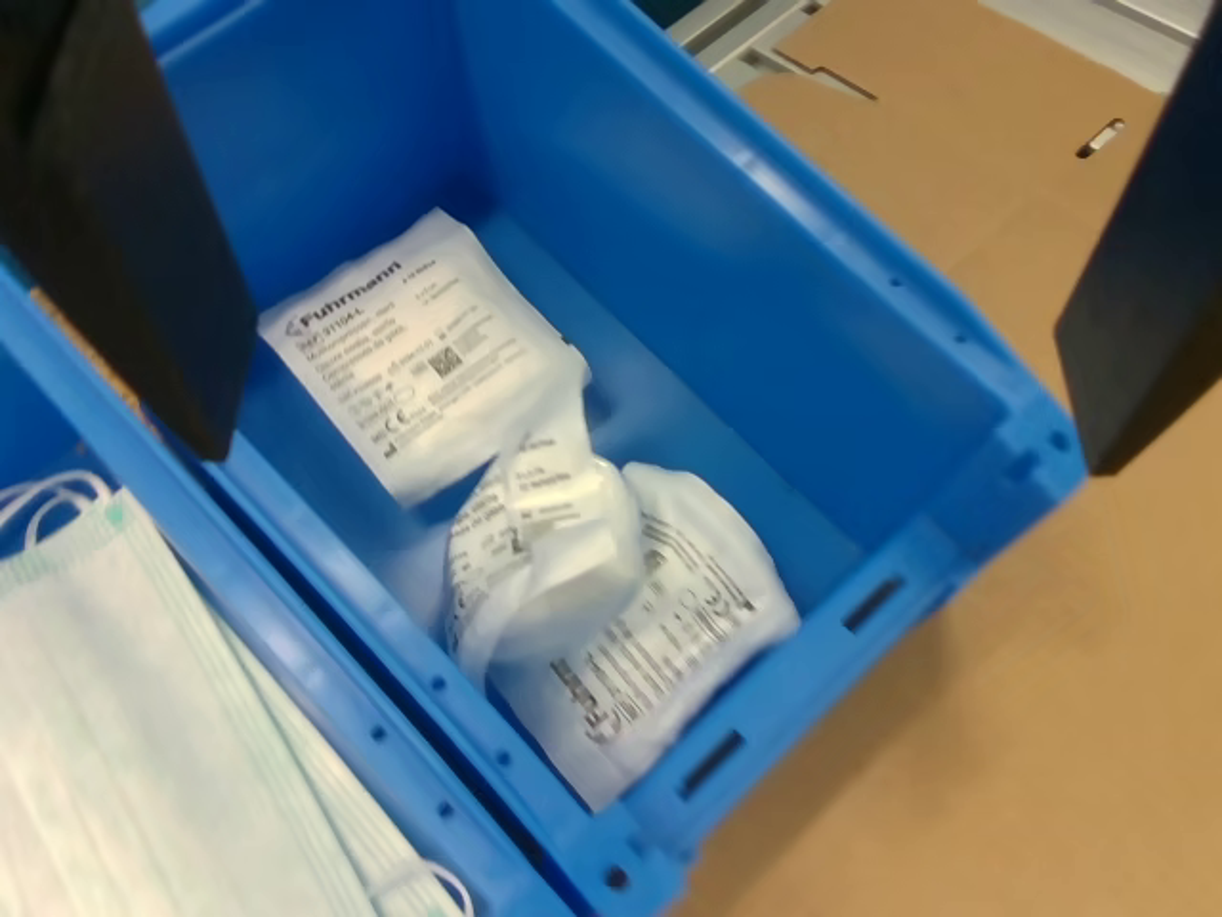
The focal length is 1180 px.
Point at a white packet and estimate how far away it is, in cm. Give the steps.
Location: (426, 358)
Opposite edges: (334, 421), (507, 280)
Span in the image = √((507 − 334)² + (421 − 280)²) = 223 px
True span ≈ 7.0 cm
Distance = focal length × true span / span in the image = 1180 × 7.0 / 223 = 37.0 cm
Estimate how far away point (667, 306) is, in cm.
36.5
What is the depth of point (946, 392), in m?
0.279
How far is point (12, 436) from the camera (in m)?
0.365
